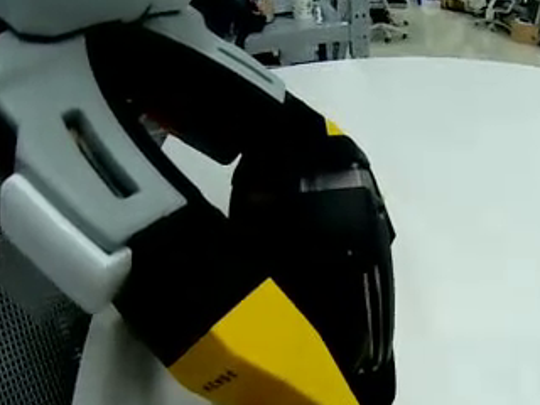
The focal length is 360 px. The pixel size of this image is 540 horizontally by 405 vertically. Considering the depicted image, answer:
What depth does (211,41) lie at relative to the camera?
0.455 ft

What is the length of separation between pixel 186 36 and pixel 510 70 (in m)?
0.456

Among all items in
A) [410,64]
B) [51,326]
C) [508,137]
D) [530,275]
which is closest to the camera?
[530,275]

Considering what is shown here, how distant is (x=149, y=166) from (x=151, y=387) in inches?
4.26

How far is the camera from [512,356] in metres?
0.115

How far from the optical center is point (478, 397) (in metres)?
0.106

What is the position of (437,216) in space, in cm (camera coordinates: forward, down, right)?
(18.8, 0.6, 9.5)

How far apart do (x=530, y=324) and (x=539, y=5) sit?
17.358 feet

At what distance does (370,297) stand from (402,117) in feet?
0.803

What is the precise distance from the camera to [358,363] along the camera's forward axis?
85 millimetres

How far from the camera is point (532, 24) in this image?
3.259 meters

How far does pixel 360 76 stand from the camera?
38.3 cm

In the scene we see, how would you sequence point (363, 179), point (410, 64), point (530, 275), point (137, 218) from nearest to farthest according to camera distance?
1. point (137, 218)
2. point (363, 179)
3. point (530, 275)
4. point (410, 64)

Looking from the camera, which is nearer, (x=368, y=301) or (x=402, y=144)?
(x=368, y=301)

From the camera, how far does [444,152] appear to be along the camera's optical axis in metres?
0.239

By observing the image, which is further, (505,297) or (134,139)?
(505,297)

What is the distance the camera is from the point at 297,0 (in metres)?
0.959

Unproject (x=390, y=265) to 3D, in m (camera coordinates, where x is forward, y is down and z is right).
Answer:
(0.088, 0.016, 0.031)

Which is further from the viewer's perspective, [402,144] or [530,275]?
[402,144]

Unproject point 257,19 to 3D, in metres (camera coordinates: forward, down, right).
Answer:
(0.917, -0.515, -0.055)

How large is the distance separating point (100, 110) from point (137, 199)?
0.027 meters

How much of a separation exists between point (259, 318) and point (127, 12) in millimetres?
107

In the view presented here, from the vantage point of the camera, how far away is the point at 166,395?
0.133 metres
